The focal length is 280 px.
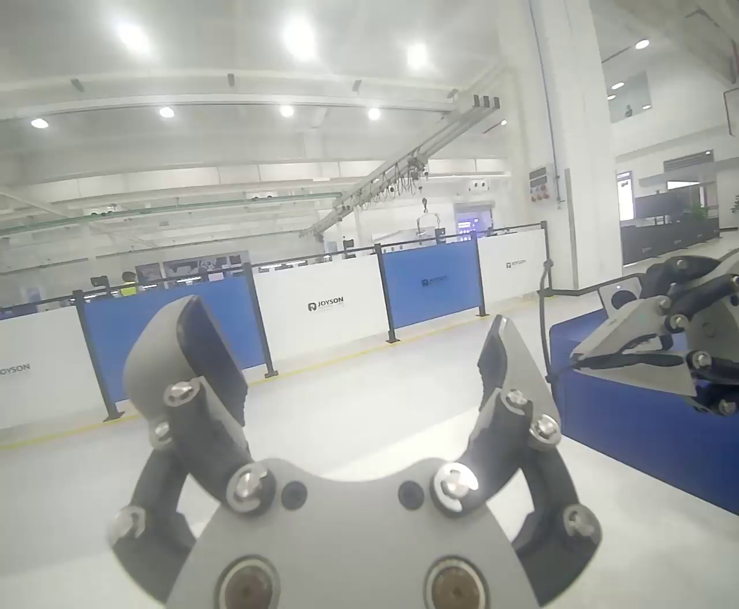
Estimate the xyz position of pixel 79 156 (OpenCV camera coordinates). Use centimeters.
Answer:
(-431.1, -228.5, 391.0)

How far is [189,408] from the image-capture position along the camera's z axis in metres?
0.073

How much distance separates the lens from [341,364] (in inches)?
117.92

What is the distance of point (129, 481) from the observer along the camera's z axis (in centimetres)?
157.2

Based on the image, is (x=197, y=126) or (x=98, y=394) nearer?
(x=98, y=394)

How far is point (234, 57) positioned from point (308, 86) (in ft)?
3.343

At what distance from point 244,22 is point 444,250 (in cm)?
363.5

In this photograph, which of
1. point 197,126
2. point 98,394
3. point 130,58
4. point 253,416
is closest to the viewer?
point 253,416

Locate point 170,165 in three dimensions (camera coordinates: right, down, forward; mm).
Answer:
(-3074, -2257, 4335)

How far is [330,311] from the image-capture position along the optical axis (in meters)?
3.151

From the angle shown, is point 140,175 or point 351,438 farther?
point 140,175

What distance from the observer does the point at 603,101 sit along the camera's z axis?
3434 millimetres

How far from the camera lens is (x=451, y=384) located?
83.98 inches

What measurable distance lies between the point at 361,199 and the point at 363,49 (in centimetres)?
236.0

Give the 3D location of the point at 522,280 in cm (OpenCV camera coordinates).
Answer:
(241.5, -35.3, 402.1)

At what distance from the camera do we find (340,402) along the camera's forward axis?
2.167 meters

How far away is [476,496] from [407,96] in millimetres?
5566

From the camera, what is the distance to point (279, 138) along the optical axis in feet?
15.546

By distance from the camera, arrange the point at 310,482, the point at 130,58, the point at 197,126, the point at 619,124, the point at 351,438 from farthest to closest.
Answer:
the point at 619,124 > the point at 197,126 > the point at 130,58 > the point at 351,438 > the point at 310,482

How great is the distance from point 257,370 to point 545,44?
531.5cm

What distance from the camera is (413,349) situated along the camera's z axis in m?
3.041

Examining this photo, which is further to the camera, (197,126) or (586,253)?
(197,126)

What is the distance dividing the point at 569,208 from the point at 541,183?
0.533 metres
